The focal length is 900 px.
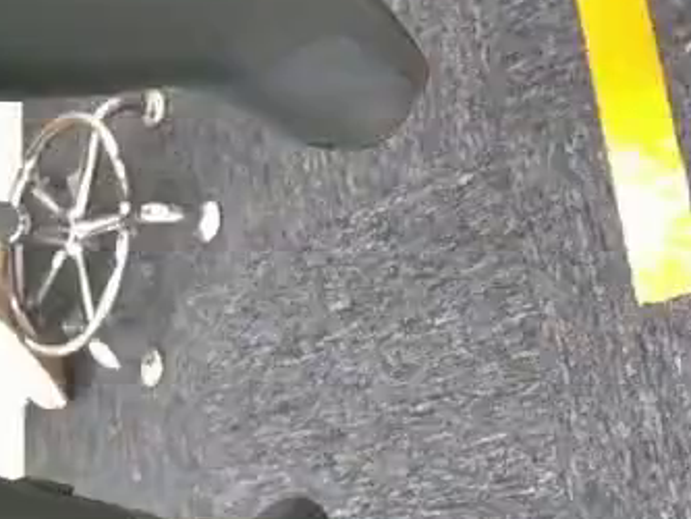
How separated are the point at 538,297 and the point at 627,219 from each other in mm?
108

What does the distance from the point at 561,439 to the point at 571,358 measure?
71mm

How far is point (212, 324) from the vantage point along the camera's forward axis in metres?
1.11

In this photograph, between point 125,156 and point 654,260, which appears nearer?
point 654,260

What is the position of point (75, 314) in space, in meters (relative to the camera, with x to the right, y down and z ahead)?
(-0.367, 0.078, 1.267)

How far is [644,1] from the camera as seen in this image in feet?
2.48

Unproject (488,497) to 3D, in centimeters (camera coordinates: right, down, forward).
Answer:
(13.2, 21.8, 80.2)

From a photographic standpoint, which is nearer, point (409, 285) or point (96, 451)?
point (409, 285)

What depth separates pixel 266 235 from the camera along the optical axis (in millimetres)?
1057

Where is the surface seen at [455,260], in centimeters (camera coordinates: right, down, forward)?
(10.7, 0.2, 86.4)

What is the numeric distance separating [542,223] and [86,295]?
0.68m

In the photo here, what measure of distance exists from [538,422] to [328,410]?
0.26 m

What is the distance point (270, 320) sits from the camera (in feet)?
3.40

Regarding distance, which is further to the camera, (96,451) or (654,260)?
(96,451)

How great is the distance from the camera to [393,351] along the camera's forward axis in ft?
2.96

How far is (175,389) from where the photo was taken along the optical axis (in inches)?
45.00

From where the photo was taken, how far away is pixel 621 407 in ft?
2.37

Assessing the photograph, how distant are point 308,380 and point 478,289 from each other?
241 mm

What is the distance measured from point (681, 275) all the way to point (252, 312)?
52.3cm

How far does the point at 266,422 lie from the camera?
3.347 ft

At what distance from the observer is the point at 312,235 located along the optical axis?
1006 mm
